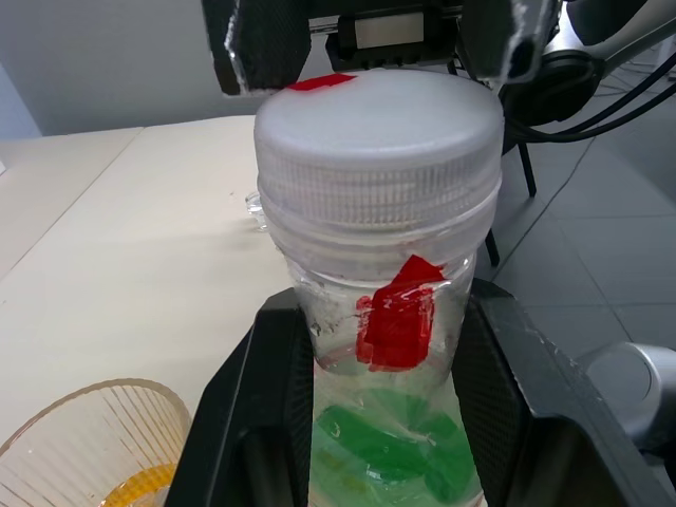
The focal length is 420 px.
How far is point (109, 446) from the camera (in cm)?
16.4
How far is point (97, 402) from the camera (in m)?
0.158
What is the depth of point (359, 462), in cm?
9.2
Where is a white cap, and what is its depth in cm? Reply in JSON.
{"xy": [378, 161], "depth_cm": 5.3}
